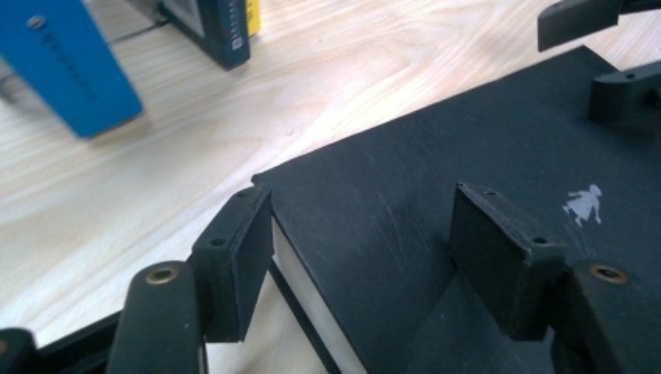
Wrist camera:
the camera and the spot at pixel (449, 55) more than 30 cm apart? Return JSON. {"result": false}
Distance of the spot at pixel (507, 150) relative to the spot at pixel (303, 354)? (in centimeters) Return JSON. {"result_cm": 10.9}
How far does the spot at pixel (137, 175) sit from the spot at pixel (116, 278)? (in centimeters) Return JSON. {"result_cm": 4.3}
Relative to the camera, is the spot at pixel (435, 284) nearer than the spot at pixel (137, 175)? Return JSON. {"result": true}
